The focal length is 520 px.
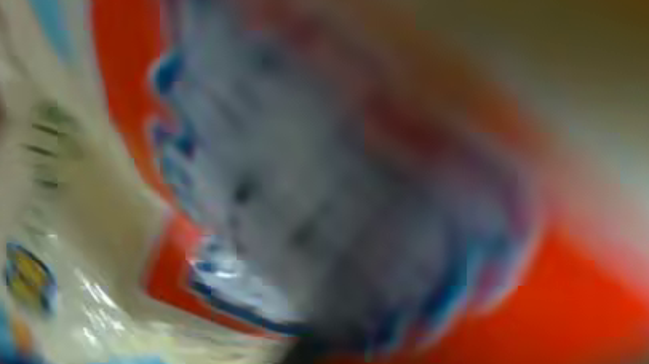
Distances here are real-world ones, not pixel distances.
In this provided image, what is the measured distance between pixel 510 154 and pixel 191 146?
0.175 feet

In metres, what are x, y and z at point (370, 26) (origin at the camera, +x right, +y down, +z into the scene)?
(0.007, -0.023, 0.075)

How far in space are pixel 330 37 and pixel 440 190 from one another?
28 millimetres

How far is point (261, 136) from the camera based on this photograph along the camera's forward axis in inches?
3.32

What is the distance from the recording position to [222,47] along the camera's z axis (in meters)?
0.08

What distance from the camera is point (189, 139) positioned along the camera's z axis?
9.1cm

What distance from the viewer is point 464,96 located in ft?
0.25

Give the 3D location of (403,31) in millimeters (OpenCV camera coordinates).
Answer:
(12, -22, 75)

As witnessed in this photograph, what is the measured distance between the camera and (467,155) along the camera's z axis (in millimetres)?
76

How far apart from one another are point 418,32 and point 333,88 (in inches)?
0.59

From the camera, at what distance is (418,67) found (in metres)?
0.07

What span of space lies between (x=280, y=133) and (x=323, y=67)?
0.01 meters

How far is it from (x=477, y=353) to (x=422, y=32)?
2.17 inches

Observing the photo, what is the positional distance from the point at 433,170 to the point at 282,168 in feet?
0.08

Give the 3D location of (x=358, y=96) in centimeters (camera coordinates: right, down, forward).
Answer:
(0.5, -1.3, 7.6)

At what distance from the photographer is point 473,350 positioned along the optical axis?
8.9 centimetres

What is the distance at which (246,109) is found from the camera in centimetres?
8.4

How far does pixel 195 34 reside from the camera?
3.36 inches
